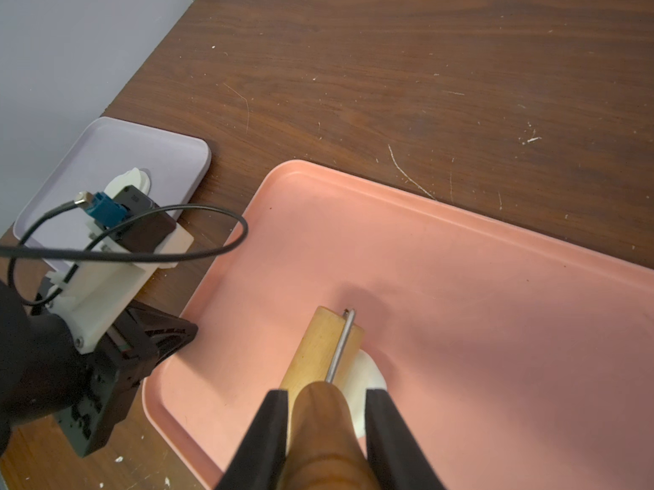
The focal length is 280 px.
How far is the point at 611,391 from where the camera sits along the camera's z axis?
0.19 m

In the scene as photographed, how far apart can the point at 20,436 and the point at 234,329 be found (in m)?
0.25

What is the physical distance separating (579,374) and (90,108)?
77.2 centimetres

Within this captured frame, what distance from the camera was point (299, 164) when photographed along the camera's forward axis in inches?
12.61

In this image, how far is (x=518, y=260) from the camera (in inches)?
9.19

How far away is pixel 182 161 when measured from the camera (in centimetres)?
38.2

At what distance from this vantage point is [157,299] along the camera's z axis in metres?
0.30

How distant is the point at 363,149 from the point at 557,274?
0.663 ft

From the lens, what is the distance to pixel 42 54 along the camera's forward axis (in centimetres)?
45.1

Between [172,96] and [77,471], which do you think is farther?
[172,96]

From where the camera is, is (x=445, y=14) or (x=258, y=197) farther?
(x=445, y=14)

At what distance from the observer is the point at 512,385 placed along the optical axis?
7.93 inches

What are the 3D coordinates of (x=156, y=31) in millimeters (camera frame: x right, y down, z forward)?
(-351, -409, 569)

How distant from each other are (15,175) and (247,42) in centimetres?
46.3

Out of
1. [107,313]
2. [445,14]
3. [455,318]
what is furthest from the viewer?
[445,14]

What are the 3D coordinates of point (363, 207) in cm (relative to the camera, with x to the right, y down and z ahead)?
(3.6, -3.5, 28.7)

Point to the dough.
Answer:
(367, 380)

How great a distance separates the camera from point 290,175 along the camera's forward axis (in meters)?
0.33

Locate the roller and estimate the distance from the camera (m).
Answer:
(322, 348), 0.188 m
